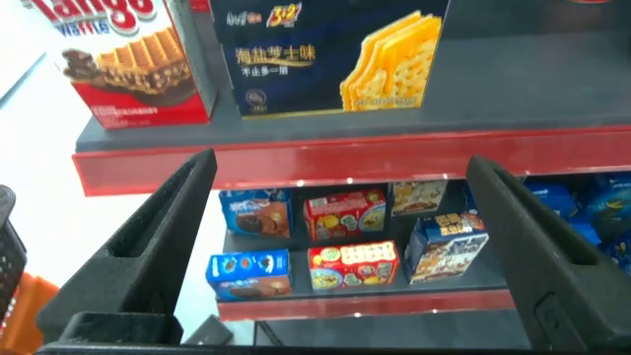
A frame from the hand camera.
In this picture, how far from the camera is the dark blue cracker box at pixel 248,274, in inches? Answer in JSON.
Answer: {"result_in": 19.3}
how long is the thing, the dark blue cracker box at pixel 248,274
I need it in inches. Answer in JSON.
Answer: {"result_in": 5.0}
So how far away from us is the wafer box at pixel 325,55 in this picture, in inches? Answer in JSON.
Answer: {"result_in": 8.9}
